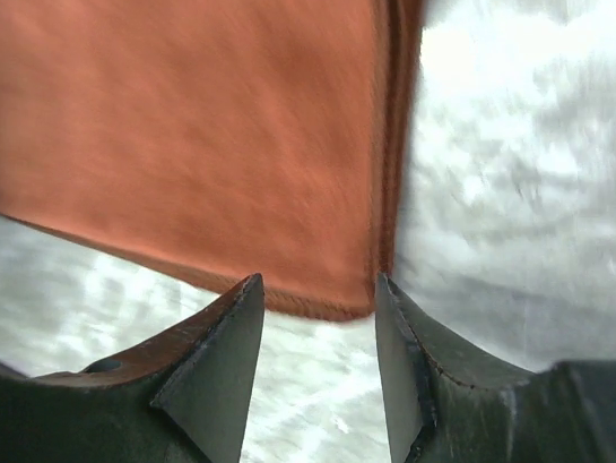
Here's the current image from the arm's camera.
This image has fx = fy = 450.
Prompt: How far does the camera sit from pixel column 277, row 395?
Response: 224 millimetres

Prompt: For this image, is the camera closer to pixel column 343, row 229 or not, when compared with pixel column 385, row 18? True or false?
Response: False

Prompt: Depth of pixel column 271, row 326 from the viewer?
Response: 216 millimetres

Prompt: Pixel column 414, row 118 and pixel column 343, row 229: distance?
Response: 52 millimetres

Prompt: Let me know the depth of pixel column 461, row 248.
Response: 164 millimetres

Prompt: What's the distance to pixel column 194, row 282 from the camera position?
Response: 234 millimetres

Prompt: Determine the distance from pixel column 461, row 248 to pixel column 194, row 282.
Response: 137 millimetres

